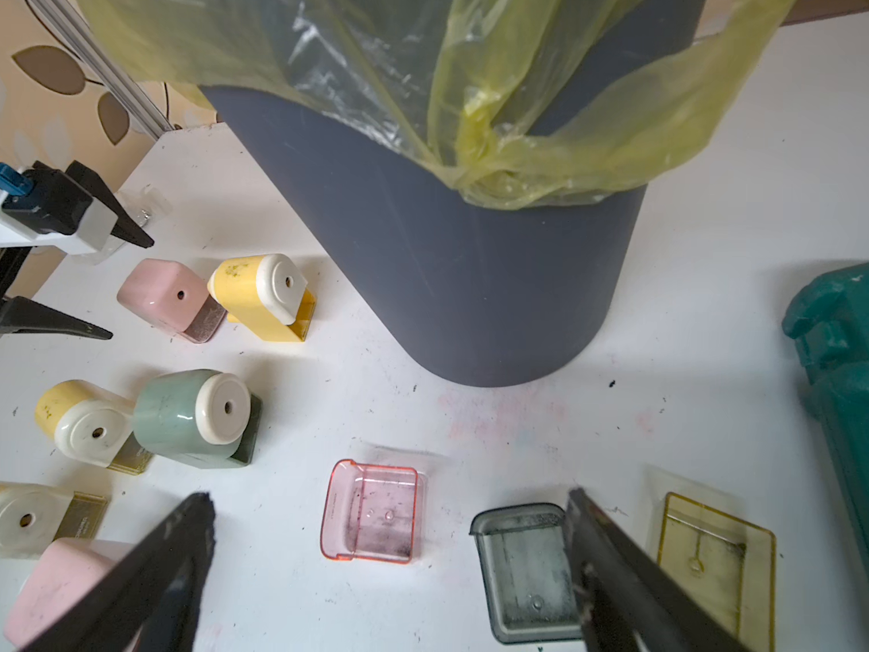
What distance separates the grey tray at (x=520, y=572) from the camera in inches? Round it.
9 in
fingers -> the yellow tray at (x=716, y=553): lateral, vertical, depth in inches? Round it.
right: 7 in, down: 5 in and forward: 3 in
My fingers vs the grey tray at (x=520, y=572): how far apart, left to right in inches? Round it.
right: 3 in
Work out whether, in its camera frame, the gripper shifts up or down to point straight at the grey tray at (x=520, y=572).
down
